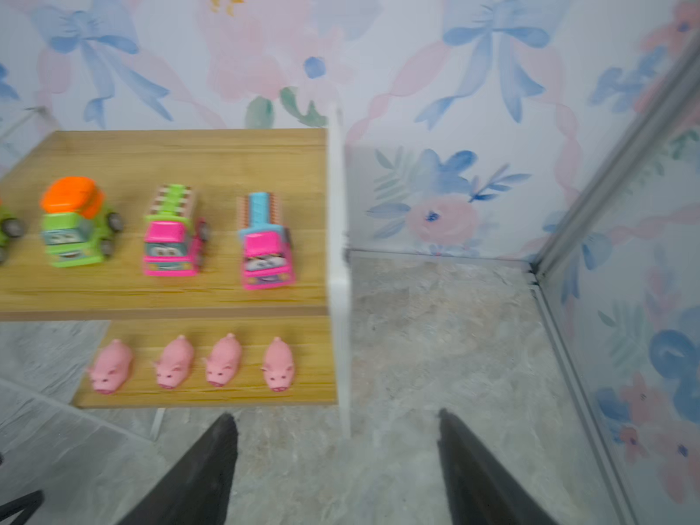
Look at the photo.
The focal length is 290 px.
side offset the pink pig @ (110, 369) = Left: 23.1 cm
